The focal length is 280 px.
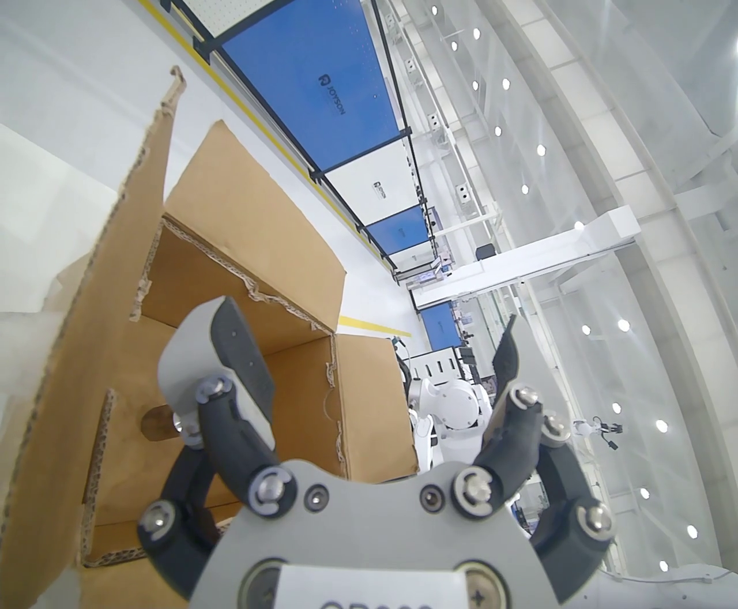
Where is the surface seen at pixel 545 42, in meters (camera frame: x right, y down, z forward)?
(4.206, -6.554, 6.281)

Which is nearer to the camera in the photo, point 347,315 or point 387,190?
point 347,315

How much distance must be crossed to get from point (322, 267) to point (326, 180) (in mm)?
2961

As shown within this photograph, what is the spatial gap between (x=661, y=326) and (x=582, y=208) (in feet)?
10.562

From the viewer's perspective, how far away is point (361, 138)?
264.9 centimetres

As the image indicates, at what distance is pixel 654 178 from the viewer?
17.625 feet

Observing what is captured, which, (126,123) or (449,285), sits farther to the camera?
(449,285)

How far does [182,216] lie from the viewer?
22.9 cm

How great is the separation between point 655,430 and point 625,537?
302.1 centimetres

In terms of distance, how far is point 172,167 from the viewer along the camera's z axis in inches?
45.69

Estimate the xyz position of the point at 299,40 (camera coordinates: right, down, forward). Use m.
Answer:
(-0.522, -1.769, 1.745)

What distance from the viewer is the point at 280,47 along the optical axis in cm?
175.7

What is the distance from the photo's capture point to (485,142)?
8.122 m

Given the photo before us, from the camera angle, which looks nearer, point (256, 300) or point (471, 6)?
point (256, 300)

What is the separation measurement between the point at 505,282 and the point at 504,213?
2.322m

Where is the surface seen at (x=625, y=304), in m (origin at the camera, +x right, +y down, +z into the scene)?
(5.874, 0.000, 6.225)

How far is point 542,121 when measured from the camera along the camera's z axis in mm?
6773

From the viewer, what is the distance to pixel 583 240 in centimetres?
628.0

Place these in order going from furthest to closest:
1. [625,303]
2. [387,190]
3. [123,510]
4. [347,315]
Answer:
[625,303] > [387,190] > [347,315] > [123,510]

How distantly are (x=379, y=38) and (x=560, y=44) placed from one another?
24.928 ft

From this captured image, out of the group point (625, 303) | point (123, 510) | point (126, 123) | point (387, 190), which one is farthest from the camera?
point (625, 303)

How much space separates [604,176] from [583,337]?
4.199m

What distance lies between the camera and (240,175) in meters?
0.287
